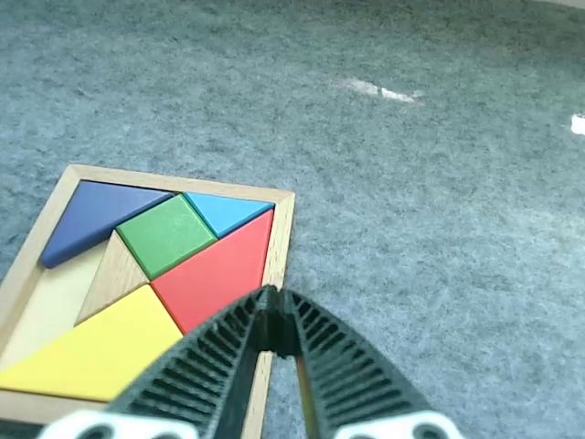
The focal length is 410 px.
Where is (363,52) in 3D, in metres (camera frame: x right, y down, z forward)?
(0.044, -0.123, 0.305)

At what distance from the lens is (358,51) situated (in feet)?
1.001

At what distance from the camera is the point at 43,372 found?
15.7 cm

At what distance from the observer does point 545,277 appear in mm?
206

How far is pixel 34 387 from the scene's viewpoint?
0.507 ft

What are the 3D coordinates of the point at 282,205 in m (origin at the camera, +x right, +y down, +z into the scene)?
(-0.010, -0.007, 0.211)

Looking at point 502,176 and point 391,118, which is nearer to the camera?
point 502,176

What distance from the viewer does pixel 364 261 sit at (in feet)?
0.673

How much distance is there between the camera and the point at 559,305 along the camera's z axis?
198mm

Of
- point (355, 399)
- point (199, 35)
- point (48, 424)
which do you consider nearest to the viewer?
point (355, 399)

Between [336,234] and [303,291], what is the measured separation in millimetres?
37

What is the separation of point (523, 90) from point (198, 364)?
0.296 meters

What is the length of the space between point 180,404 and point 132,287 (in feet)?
0.378

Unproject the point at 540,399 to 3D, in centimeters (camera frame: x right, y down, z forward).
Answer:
(9.9, 7.5, 17.3)

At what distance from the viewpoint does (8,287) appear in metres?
0.178

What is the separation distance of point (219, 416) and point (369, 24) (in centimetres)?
32.2

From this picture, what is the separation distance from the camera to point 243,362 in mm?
93

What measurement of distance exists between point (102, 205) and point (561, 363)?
0.225 m

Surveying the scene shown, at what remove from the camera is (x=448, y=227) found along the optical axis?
0.220 m

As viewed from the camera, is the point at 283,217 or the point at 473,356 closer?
the point at 473,356

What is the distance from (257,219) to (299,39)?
17.1cm

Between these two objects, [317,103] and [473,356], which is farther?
[317,103]

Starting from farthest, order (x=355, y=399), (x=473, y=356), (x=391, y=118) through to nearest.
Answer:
(x=391, y=118)
(x=473, y=356)
(x=355, y=399)
